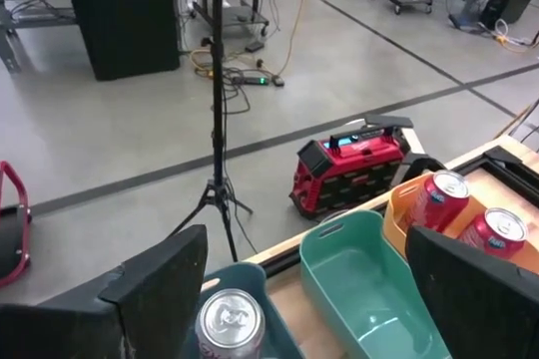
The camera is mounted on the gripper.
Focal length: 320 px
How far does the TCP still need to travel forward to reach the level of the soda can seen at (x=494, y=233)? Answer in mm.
Roughly 266 mm.

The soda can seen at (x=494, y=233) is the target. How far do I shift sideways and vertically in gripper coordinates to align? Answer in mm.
The gripper should go 263 mm right and 145 mm down.

